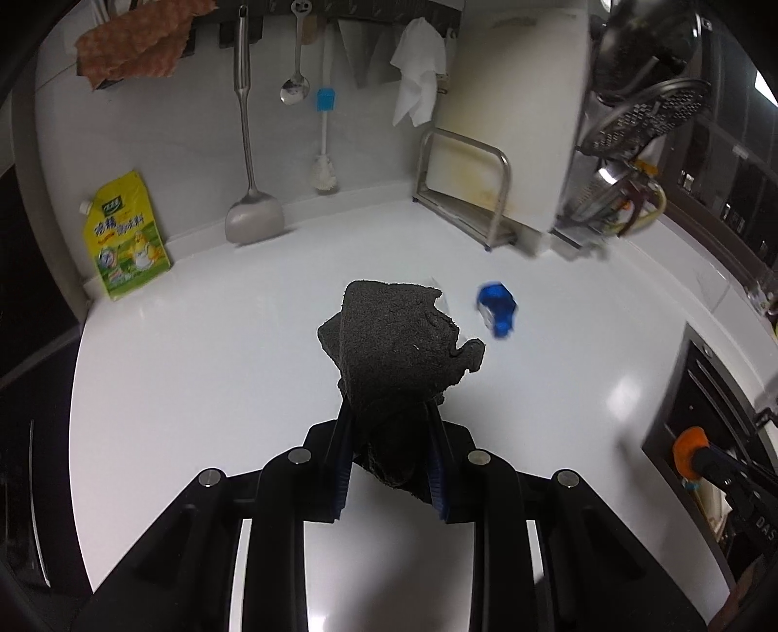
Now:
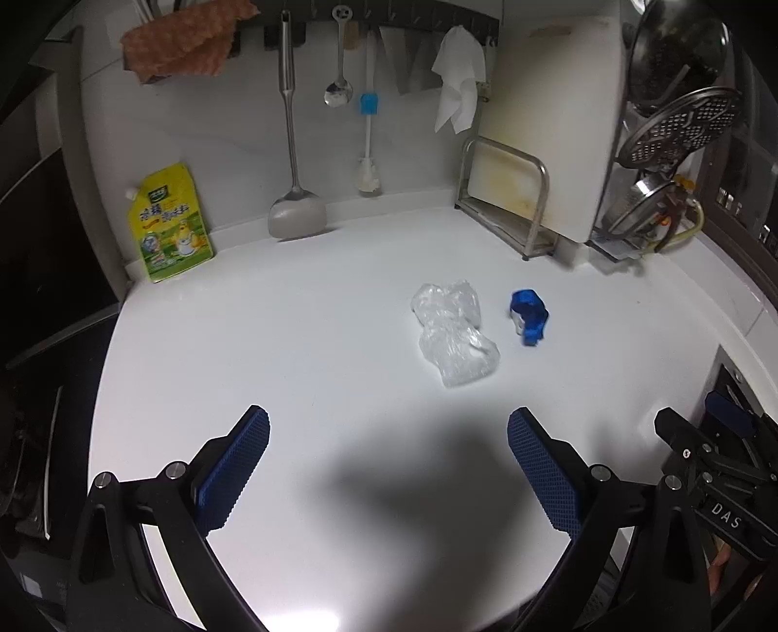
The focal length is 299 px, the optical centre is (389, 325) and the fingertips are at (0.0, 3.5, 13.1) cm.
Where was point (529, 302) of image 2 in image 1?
[498, 295]
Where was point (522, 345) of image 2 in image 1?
[493, 338]
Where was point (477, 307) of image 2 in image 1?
[444, 302]
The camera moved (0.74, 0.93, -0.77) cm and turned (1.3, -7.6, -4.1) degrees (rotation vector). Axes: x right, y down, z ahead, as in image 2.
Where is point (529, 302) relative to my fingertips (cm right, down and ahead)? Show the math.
In image 1: (498, 295)
Lens distortion: too large to triangulate
Estimated depth ≈ 29.9 cm
Right of the camera ≈ 15.3 cm
Down from the camera ≈ -2.5 cm
Offset = (right, down, depth) − fingertips = (15.3, -2.5, 29.9) − (0.0, 3.5, 13.1) = (15.3, -6.0, 16.8) cm
Between the fingers? no
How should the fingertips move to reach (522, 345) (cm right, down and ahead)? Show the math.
In image 1: (493, 338)
Lens distortion: too large to triangulate
Estimated depth ≈ 32.0 cm
Right of the camera ≈ 15.5 cm
Down from the camera ≈ 2.3 cm
Offset = (right, down, depth) − fingertips = (15.5, 2.3, 32.0) − (0.0, 3.5, 13.1) = (15.5, -1.2, 18.9) cm
Between the fingers? no
